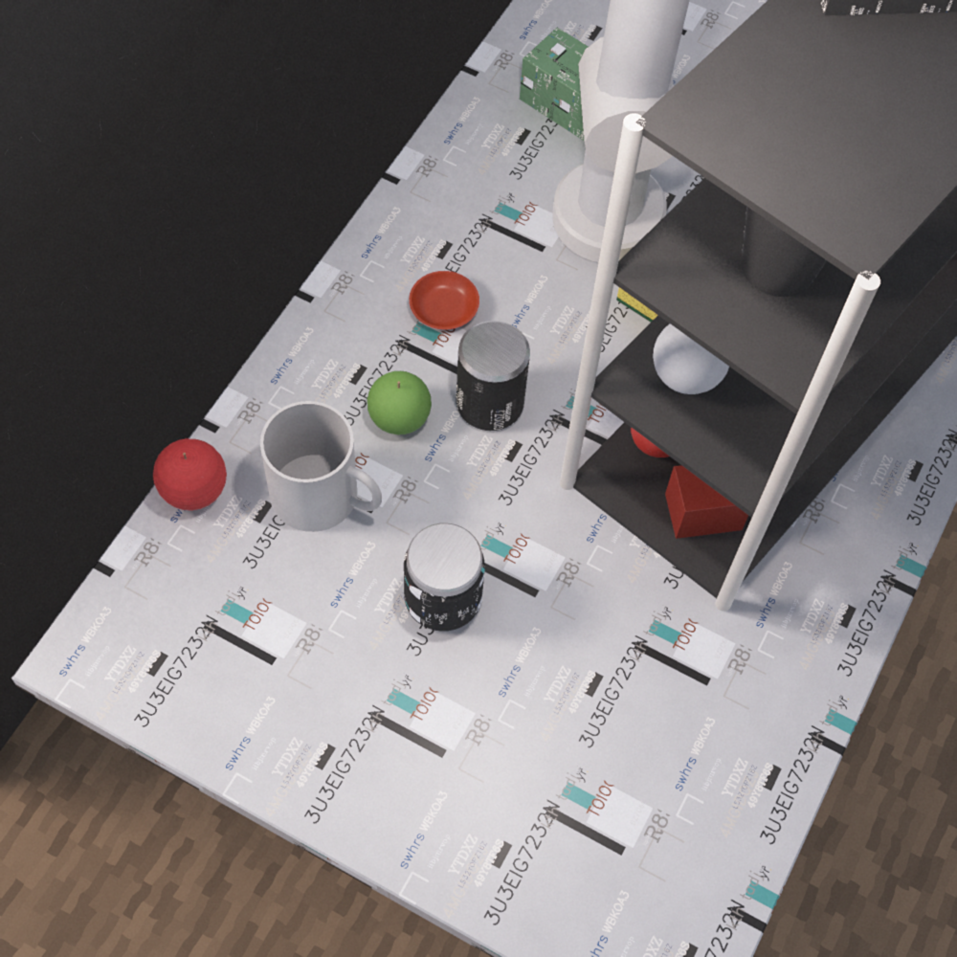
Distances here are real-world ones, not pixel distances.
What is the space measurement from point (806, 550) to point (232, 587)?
594 mm

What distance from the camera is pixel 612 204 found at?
1.193m

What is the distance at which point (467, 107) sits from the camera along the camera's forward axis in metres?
1.855

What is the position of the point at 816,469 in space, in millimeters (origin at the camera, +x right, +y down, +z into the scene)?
(361, -10, 1630)

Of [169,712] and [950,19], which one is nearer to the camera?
[950,19]

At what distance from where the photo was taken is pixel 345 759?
147.1 cm

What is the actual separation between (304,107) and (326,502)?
912 millimetres

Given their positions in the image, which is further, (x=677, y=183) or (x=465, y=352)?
(x=677, y=183)

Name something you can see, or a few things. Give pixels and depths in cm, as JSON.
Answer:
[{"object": "mug", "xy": [310, 455], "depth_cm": 162.0}, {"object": "can", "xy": [492, 375], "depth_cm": 155.0}]

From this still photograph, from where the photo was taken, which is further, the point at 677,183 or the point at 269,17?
the point at 269,17

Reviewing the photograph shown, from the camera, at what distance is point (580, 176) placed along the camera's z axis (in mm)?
1768

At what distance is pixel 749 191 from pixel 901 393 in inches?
25.83

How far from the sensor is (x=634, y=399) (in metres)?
1.443

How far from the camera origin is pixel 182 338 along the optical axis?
2217mm

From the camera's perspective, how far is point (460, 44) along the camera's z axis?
2722 millimetres

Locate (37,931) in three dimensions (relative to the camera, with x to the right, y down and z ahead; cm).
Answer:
(-62.7, 64.5, 217.7)

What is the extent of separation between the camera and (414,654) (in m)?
1.524

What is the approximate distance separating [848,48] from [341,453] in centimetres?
67.7
